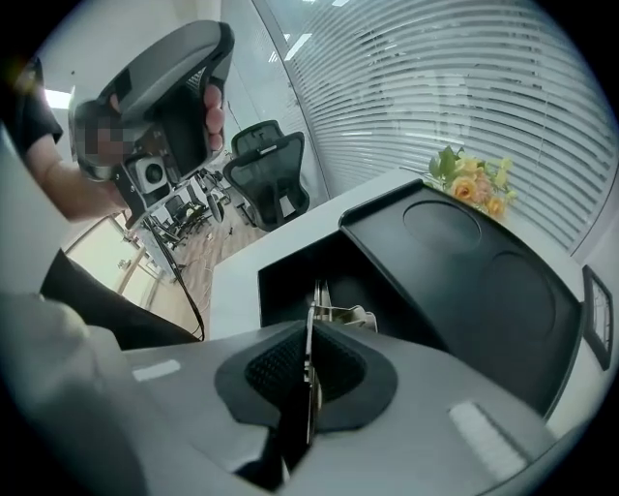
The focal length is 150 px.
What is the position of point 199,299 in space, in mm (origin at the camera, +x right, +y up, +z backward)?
(-1603, -783, -1765)

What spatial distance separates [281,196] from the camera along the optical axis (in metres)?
1.099

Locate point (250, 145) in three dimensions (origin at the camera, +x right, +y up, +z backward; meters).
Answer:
(-0.322, 0.548, -0.677)

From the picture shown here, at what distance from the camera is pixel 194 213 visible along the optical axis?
381.0cm

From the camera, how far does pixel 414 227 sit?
0.131 metres

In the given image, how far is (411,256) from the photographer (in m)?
0.113

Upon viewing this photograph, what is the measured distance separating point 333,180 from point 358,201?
2.128 feet

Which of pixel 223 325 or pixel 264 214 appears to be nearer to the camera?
pixel 223 325

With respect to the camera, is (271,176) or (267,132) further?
(271,176)

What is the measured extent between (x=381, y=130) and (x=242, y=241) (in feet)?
8.165

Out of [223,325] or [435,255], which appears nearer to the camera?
[435,255]

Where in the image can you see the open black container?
(290,272)

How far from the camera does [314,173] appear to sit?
1048mm

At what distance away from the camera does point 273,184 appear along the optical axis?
0.978 metres

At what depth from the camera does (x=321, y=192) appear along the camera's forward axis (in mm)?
1140

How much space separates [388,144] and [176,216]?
17.936ft

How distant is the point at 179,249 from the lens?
3428 millimetres

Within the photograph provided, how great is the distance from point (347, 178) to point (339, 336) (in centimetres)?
80.8

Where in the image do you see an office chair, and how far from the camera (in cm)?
(274, 170), 87.7 cm
